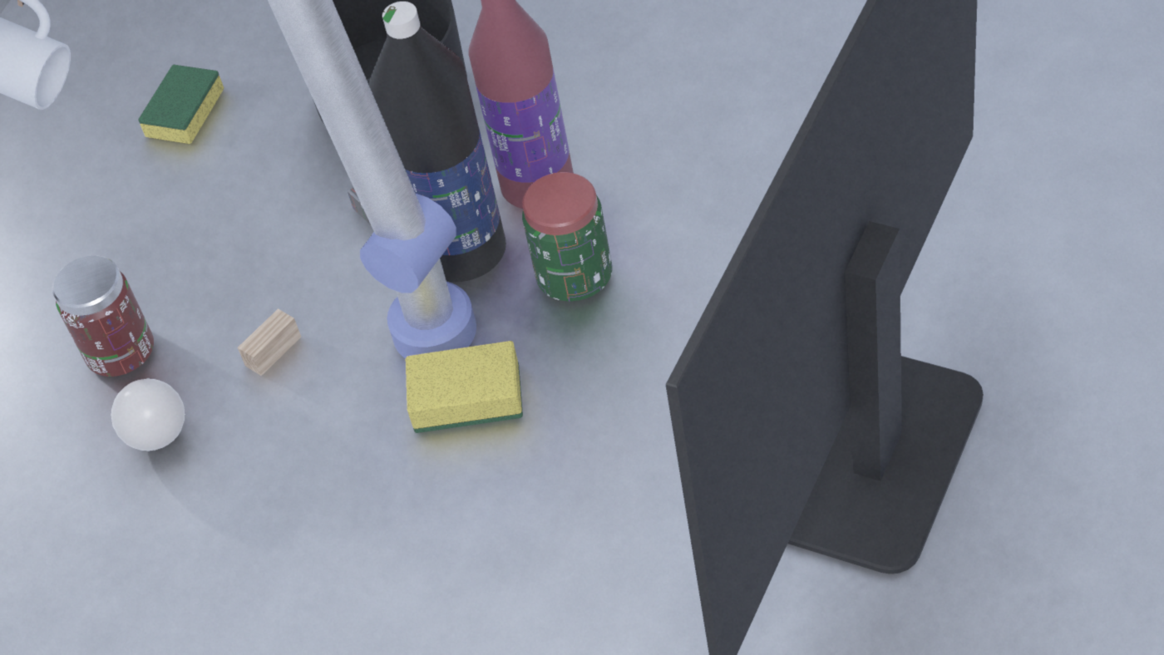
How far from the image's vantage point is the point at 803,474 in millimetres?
1571

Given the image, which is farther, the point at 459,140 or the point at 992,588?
the point at 459,140

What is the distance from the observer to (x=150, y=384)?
5.991 ft

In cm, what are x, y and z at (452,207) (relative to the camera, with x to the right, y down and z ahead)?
(-12.1, -11.2, 185.9)

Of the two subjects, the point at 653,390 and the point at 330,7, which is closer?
the point at 330,7

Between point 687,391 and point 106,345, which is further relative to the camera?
point 106,345

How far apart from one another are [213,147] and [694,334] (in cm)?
99.6

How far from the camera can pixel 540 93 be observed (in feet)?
6.16

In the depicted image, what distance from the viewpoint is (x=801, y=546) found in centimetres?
169.4

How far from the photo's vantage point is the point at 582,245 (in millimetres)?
1843

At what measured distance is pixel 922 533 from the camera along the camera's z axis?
168.0 cm

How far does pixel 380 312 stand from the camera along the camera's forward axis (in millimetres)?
1929

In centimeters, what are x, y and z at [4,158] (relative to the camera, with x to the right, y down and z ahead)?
(-62.1, -18.2, 213.7)

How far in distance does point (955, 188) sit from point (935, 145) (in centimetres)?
24.0

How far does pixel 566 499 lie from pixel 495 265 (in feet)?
0.96

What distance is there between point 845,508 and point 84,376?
750 millimetres

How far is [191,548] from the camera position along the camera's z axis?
5.845 ft
